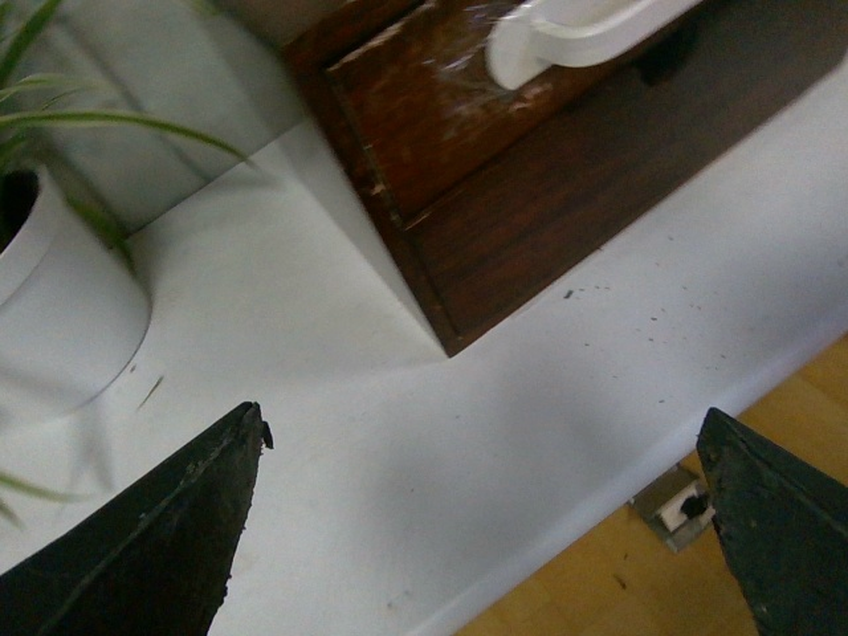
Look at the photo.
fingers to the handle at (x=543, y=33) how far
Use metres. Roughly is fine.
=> About 0.17 metres.
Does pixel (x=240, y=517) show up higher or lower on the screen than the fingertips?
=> Lower.
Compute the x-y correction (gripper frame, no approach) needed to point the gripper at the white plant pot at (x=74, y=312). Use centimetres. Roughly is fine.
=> Left 27 centimetres, down 12 centimetres.
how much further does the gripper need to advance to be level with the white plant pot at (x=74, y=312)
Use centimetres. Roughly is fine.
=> About 26 centimetres.
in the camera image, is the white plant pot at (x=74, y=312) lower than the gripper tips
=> No.
